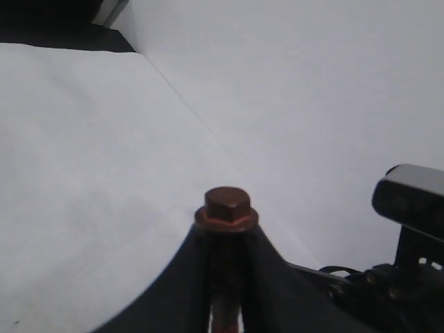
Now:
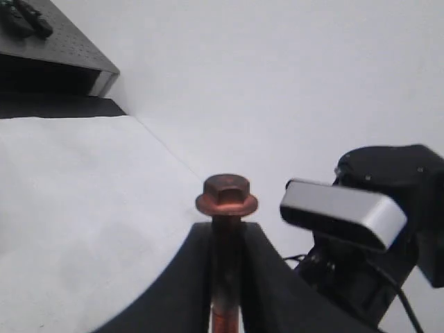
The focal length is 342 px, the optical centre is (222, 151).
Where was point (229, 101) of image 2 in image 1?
[260, 48]
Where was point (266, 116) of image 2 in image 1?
[302, 72]
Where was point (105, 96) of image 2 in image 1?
[111, 26]
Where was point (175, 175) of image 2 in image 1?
[186, 130]
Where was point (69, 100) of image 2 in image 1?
[68, 26]
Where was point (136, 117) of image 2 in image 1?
[145, 56]
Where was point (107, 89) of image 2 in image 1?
[114, 18]
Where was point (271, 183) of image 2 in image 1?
[297, 151]
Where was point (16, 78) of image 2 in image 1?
out of view
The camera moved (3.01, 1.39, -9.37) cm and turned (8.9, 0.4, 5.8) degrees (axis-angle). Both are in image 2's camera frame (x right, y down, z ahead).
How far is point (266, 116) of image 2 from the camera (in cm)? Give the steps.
Same point in image 1: (302, 72)
Lens distortion: small
With the camera's turn undone = (302, 72) rotated by (-8.9, -0.4, -5.8) degrees = (292, 119)
Disparity in x = 292 - 266 = 26 px
Pixels from centre = 292 - 222 = 70 px
Depth = (focal length * move right - pixels from centre * move ahead) / disparity = (342 * 3.01 - 70 * (-9.37)) / 26 = (1029.42 - (-655.9)) / 26 = 1685.32 / 26 = 64.8 cm
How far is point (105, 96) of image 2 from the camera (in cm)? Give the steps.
Same point in image 1: (111, 26)
Lens distortion: small
With the camera's turn undone = (111, 26) rotated by (-8.9, -0.4, -5.8) degrees = (104, 94)
Disparity in y = 94 - 96 = -2 px, too small to triangulate
Depth by eye ~ 78.1 cm
